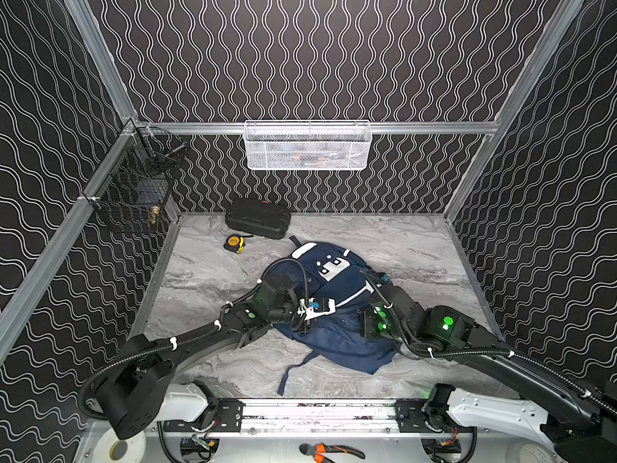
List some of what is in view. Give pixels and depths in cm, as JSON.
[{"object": "yellow black tape measure", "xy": [236, 243], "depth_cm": 108.9}, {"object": "black zippered case", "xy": [271, 219], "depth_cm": 112.6}, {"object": "aluminium base rail", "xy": [414, 416], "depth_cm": 75.3}]
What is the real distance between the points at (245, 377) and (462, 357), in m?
0.583
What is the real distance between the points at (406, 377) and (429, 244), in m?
0.538
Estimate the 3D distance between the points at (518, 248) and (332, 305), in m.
0.623
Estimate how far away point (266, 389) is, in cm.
80.7
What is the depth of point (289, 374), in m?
0.832
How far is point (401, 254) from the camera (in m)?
1.102
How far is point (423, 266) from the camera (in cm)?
106.0
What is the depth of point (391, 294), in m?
0.534
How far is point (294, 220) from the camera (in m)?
1.205
